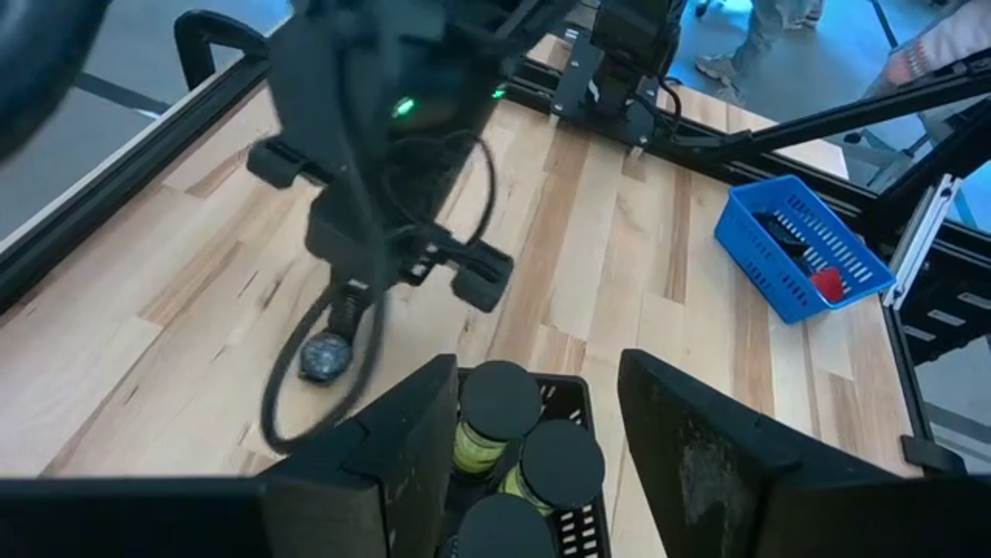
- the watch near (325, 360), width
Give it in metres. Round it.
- About 0.03 metres
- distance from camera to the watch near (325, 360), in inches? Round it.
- About 14 inches
